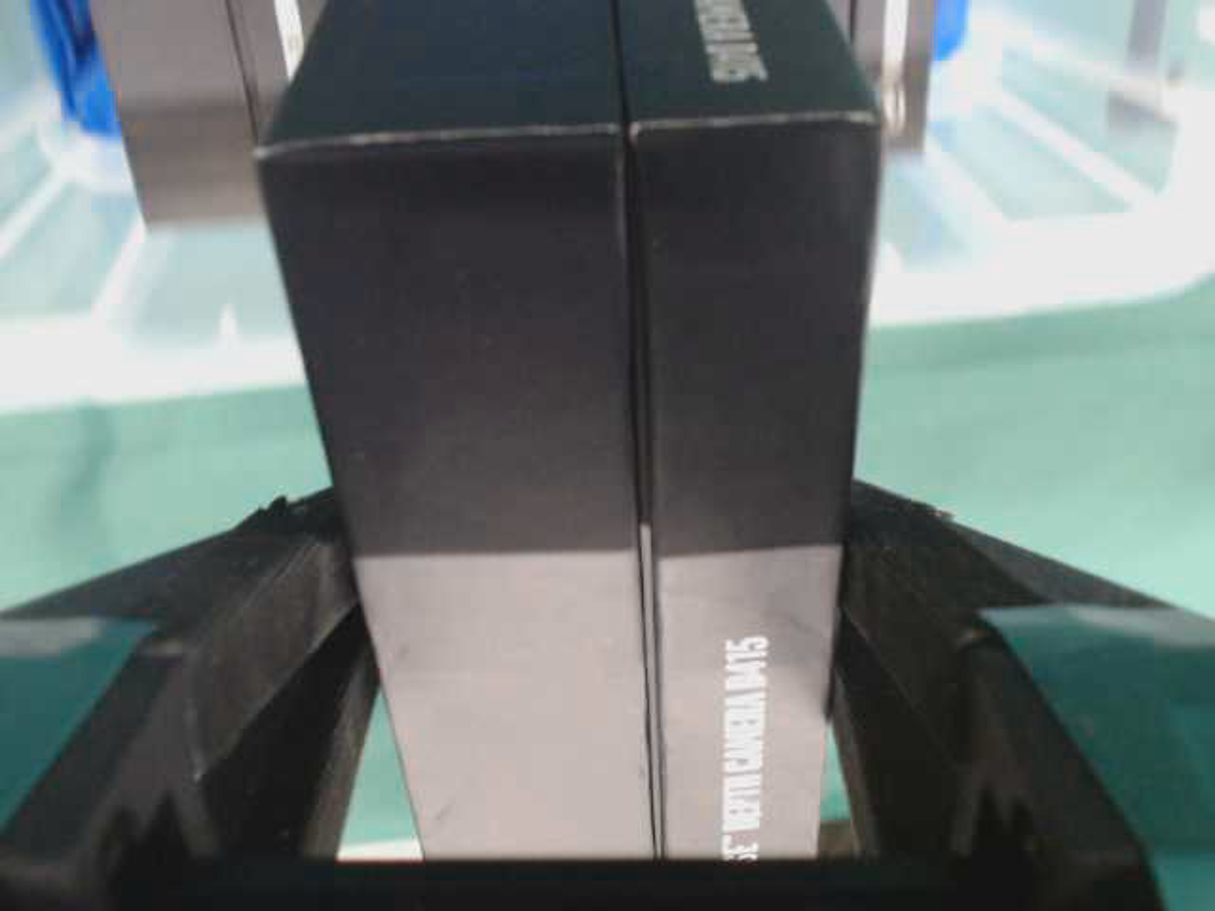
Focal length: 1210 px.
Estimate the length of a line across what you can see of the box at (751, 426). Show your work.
Actual size ≈ 2.0 cm
Endpoints: (650, 432), (855, 421)
Apparent size = √((855 − 650)² + (432 − 421)²) = 205 px
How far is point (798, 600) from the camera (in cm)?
13.1
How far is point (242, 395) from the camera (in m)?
0.447
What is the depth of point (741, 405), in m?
0.115
